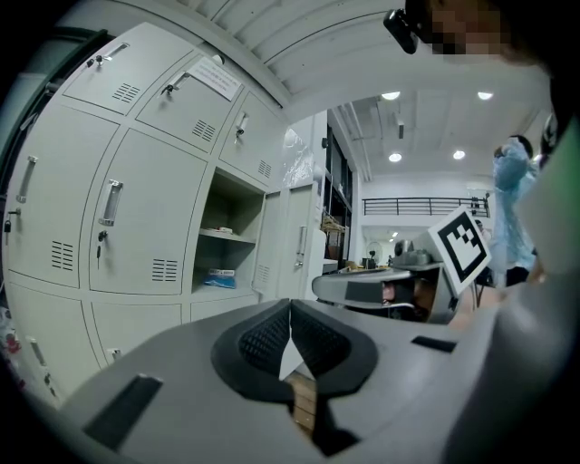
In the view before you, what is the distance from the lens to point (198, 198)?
0.365 metres

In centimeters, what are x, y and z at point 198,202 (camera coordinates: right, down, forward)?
(-27.7, -9.0, 36.9)

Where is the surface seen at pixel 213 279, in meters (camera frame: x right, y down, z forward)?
(-0.316, 0.197, 0.508)

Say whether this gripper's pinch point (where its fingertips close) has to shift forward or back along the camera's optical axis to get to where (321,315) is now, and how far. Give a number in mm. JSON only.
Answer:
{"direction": "back", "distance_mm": 34}

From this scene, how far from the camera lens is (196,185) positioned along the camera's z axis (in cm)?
35.7

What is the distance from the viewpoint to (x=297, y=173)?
920 millimetres

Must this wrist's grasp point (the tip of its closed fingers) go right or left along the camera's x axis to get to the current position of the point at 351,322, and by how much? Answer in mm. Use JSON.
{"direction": "right", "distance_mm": 27}

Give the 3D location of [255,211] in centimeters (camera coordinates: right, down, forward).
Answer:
(-17.9, -10.6, 68.9)

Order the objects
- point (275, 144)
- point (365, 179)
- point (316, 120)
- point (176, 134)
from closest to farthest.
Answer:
point (176, 134), point (275, 144), point (316, 120), point (365, 179)

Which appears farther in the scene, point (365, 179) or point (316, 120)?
point (365, 179)

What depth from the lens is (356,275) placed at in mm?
131

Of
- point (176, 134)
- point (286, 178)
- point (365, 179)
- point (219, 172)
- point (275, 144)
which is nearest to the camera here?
point (176, 134)

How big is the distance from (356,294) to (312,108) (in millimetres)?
1879

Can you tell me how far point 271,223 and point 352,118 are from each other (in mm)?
5000

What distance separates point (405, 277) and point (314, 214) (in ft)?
1.132

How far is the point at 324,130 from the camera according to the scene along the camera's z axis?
2413mm

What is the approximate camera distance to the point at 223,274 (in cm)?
62.7

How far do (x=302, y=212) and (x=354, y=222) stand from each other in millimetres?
5603

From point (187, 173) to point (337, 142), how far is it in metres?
5.284

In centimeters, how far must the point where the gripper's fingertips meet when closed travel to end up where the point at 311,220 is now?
33.3

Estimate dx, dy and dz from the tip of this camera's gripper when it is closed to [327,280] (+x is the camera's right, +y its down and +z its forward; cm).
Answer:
(3.4, 0.1, 3.6)

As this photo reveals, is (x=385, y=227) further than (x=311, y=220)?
Yes

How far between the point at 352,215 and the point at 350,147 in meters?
2.704

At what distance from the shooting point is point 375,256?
4624 millimetres

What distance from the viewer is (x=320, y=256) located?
0.892 meters

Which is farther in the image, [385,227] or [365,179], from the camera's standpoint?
[365,179]

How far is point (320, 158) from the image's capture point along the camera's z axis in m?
2.224
